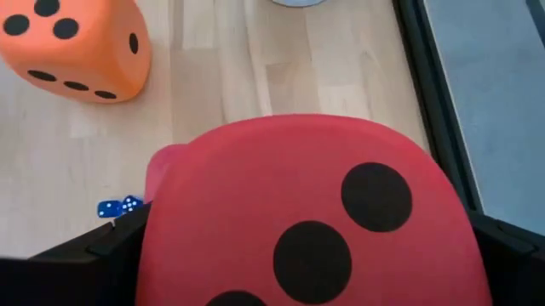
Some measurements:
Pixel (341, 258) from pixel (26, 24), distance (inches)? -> That's roughly 9.7 in.
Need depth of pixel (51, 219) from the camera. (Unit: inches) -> Somewhere near 9.3 in.
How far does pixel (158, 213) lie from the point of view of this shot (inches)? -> About 2.6 in.
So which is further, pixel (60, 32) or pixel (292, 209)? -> Pixel (60, 32) is further.
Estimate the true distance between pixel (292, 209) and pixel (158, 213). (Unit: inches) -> Around 1.3 in.
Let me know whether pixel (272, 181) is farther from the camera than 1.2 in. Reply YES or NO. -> YES.
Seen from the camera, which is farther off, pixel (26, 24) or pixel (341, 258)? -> It would be pixel (26, 24).
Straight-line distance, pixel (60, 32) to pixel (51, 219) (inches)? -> 6.1 in or so.
